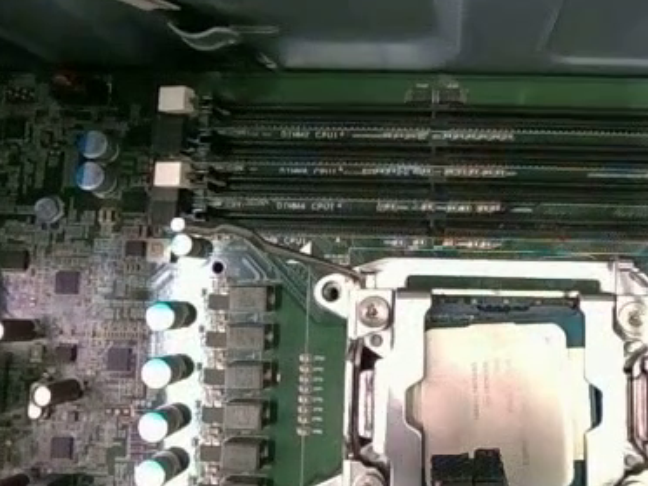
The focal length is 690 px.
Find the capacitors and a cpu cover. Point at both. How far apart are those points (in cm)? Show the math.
Capacitors: pixel (168, 370), depth ≈ 18.2 cm
Cpu cover: pixel (384, 396), depth ≈ 18.0 cm
Gap across the image ≈ 5.7 cm
Depth gap = 18.2 - 18.0 = 0.2 cm
Total distance = sqrt(gap across the image^2 + depth gap^2) = sqrt(5.7^2 + 0.2^2) = 5.7 cm
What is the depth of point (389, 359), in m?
0.181
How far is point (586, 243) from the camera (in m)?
0.191
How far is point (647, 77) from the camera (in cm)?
19.6
